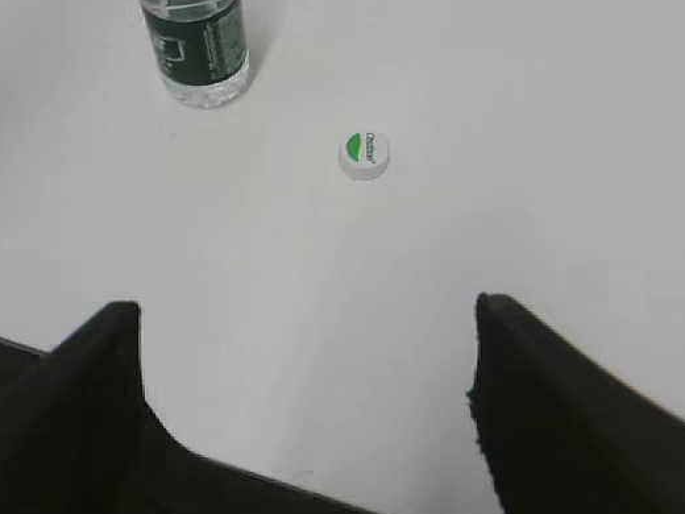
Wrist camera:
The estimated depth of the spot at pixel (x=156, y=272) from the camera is 0.365 m.
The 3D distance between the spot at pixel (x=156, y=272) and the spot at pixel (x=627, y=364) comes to 0.260 m.
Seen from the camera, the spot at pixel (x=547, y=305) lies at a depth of 0.366 m.
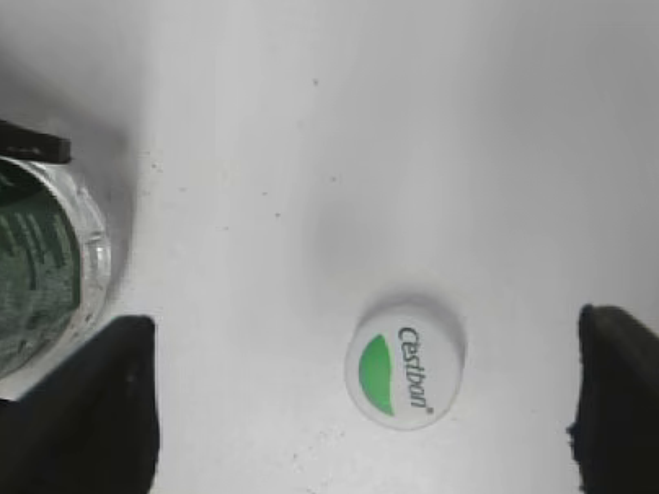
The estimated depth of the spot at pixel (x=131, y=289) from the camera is 0.231 m.
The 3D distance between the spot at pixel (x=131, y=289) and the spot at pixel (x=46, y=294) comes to 0.039 m.
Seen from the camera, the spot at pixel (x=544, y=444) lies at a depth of 0.214 m.
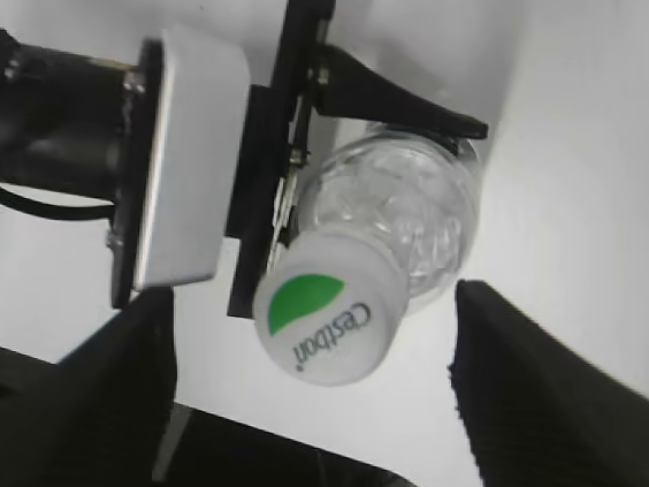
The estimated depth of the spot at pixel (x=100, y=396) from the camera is 0.084 m.
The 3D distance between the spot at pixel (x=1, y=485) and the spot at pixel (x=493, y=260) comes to 0.253 m.
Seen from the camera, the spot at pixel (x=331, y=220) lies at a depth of 0.163 m.
